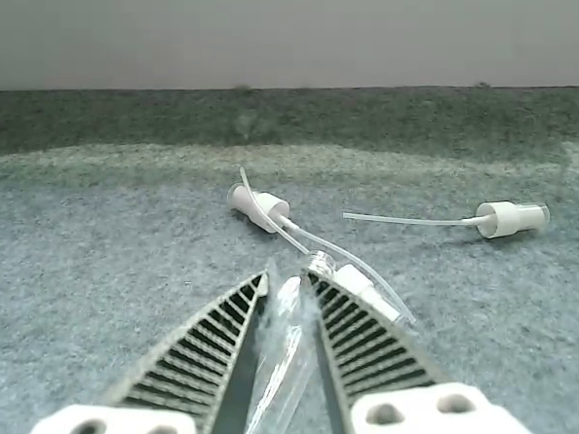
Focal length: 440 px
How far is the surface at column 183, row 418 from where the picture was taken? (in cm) 7.5 cm.
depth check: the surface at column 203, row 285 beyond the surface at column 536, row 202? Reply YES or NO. NO.
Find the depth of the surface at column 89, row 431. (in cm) 7.4 cm.
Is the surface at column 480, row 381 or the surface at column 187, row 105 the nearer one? The surface at column 480, row 381.
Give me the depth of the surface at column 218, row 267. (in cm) 26.9 cm.
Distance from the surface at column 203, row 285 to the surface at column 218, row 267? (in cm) 1.6 cm.
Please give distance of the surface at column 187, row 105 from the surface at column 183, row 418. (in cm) 38.4 cm.
